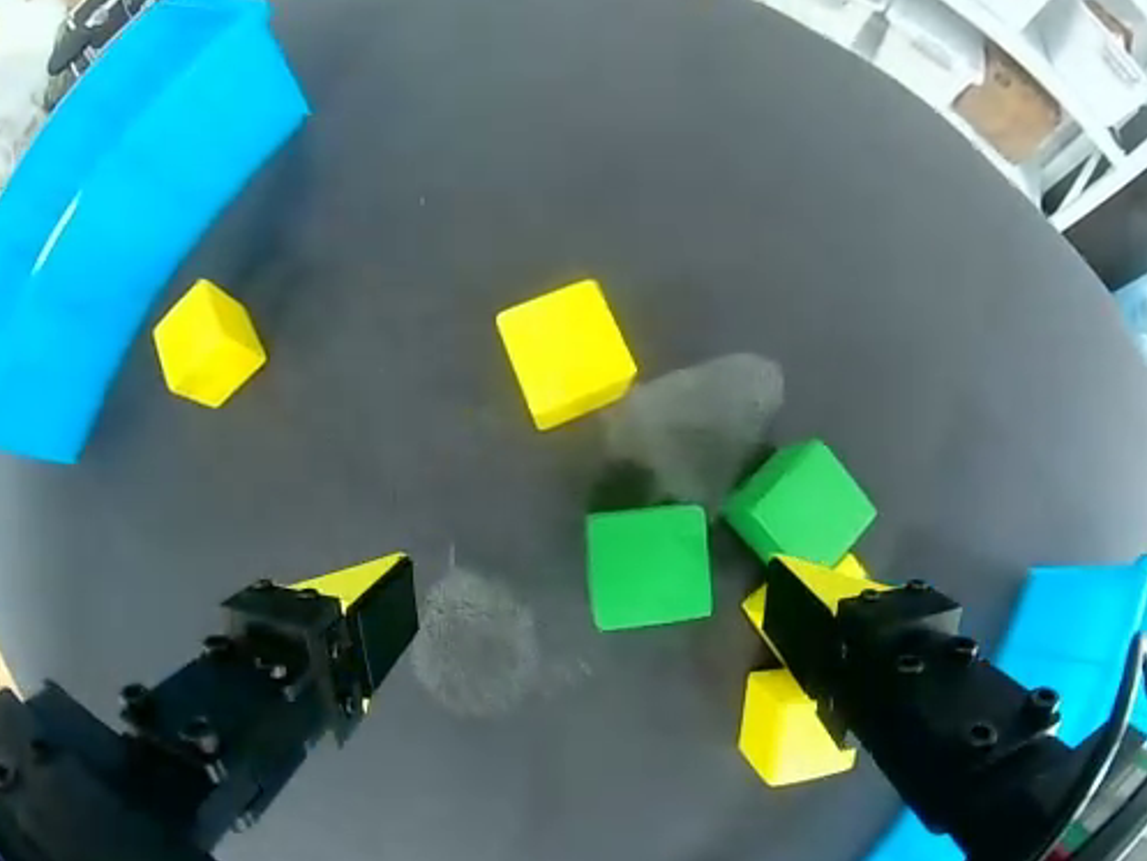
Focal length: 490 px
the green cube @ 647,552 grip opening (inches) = 1.1
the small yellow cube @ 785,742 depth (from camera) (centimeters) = 10.0
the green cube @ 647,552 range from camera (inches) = 4.4
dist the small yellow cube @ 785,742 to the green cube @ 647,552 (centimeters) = 6.9
